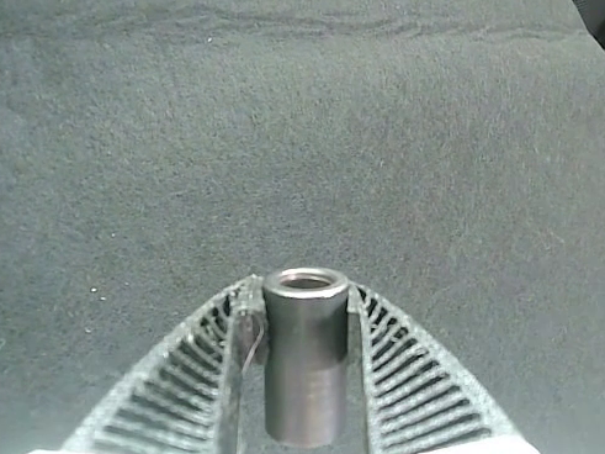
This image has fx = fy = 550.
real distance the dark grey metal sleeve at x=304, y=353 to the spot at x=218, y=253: 0.095 m
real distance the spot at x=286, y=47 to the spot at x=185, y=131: 0.074 m
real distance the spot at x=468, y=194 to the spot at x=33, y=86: 0.203 m
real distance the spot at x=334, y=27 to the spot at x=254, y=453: 0.206 m
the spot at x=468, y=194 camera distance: 0.287 m
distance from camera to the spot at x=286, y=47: 0.266 m
